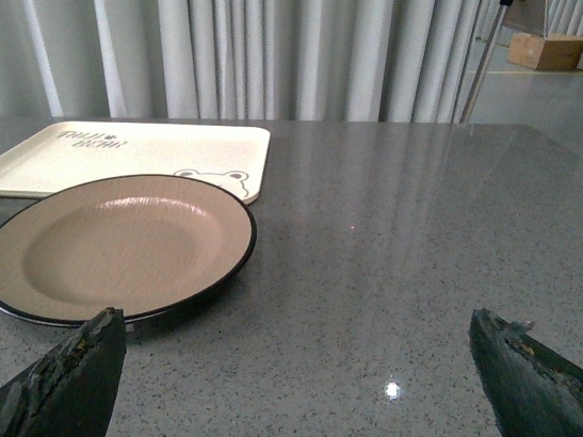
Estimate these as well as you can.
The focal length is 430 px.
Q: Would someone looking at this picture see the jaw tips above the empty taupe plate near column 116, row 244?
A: no
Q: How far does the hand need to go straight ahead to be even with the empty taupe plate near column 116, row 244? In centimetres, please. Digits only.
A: 25.3
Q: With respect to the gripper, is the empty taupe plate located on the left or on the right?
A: left
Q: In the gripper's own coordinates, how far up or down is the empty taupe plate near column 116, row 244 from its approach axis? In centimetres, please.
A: 14.0 down
